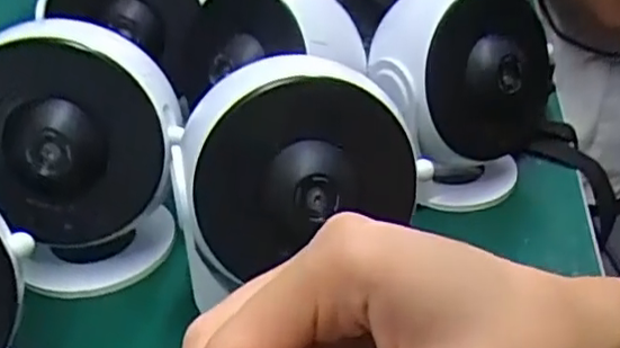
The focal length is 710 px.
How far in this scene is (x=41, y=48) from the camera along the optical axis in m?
0.329

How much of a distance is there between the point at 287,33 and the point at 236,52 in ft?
0.129

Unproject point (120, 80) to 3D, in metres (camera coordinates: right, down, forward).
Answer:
(-0.086, -0.042, 0.333)

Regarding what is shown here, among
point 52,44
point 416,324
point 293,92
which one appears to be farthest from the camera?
point 52,44

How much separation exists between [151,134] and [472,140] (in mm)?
205

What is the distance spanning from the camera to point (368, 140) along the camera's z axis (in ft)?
0.996

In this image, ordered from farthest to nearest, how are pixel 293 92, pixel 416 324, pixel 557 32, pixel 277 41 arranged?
1. pixel 557 32
2. pixel 277 41
3. pixel 293 92
4. pixel 416 324

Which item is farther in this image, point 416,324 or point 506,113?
point 506,113

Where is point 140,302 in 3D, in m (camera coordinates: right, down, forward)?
(-0.094, 0.071, 0.397)

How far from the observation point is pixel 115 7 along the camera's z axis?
0.447m

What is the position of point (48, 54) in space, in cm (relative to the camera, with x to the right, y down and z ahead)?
(-11.6, -5.3, 32.9)

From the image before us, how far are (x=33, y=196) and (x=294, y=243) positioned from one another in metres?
0.128

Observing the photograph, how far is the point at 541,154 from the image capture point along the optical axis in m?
0.459

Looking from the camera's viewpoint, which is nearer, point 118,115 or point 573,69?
point 118,115

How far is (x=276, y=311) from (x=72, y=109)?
209 millimetres

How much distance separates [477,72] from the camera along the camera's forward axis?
15.75 inches

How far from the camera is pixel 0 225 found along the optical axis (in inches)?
10.95

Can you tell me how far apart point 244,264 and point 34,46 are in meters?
0.136

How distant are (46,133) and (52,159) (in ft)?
0.039

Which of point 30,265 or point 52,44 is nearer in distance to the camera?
point 52,44

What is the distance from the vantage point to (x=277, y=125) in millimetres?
290

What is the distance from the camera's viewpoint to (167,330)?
15.97 inches

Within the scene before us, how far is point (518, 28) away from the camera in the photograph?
1.307 ft
